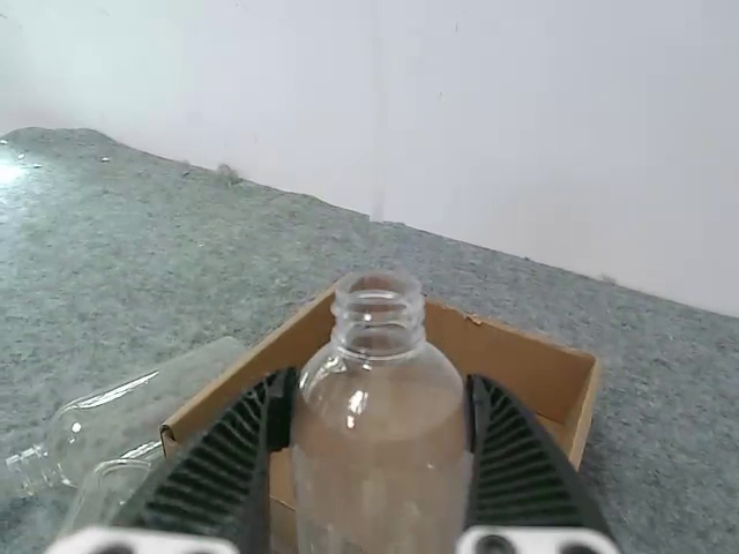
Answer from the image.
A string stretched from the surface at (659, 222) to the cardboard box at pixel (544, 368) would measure 21 centimeters.
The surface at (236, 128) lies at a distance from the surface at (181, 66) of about 9 centimeters.
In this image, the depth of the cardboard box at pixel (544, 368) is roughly 30 centimeters.
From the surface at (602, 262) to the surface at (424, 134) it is 20 centimeters.
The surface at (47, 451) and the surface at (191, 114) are 42 centimeters apart.
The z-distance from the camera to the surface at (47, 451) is 26 centimeters.
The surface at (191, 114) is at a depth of 59 centimeters.
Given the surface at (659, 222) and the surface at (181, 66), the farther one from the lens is the surface at (181, 66).
